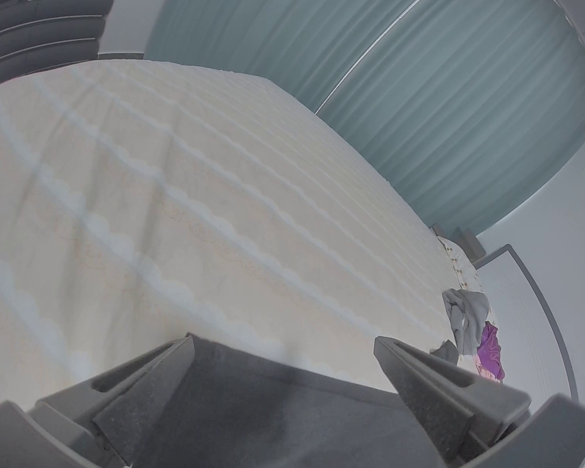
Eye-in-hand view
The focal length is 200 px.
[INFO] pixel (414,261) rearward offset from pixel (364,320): 28.6 cm
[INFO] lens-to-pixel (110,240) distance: 11.2 cm
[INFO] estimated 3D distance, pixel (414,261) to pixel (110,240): 64.4 cm
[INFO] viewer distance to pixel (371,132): 120.0 cm
